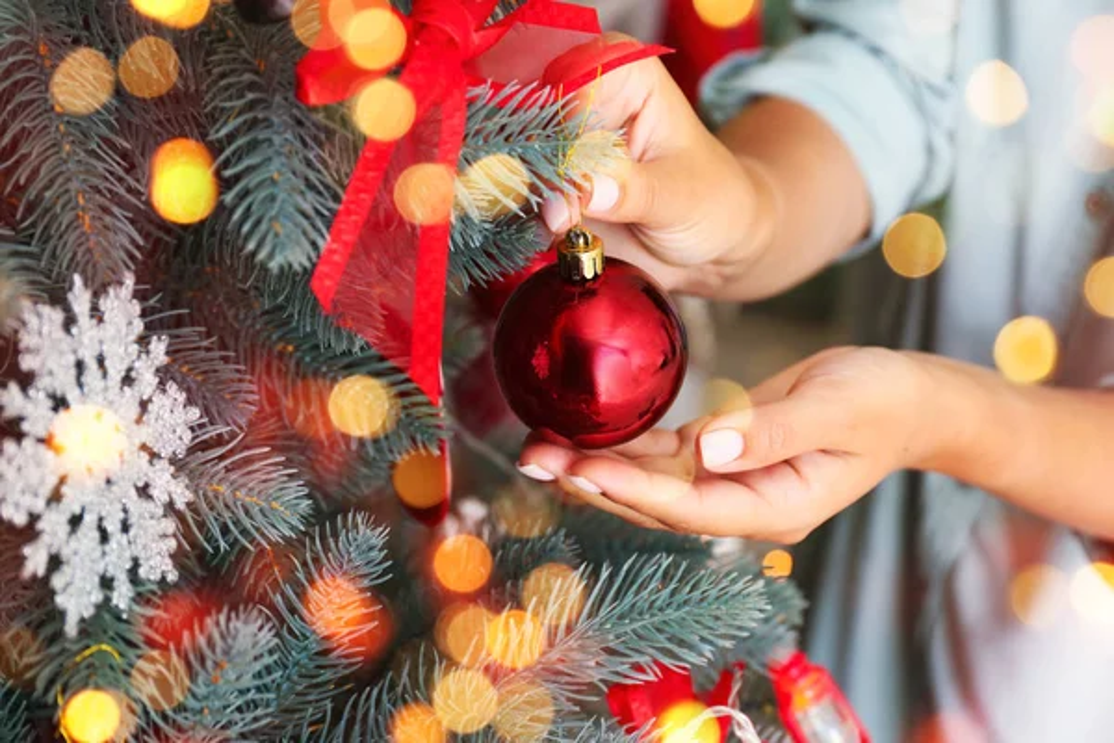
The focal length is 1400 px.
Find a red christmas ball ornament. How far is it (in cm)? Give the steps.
Pixel: (589, 348)
Edge pixels: (565, 238), (613, 444)
Size in pixels = sqrt((613 - 565)**2 + (444 - 238)**2) = 212 px
Actual size ~ 6.8 cm
Distance = focal length * actual size / size in pixels = 1400 * 6.8 / 212 = 44.9 cm
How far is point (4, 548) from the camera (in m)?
0.400
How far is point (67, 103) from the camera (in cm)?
39.8
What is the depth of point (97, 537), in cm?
39.0
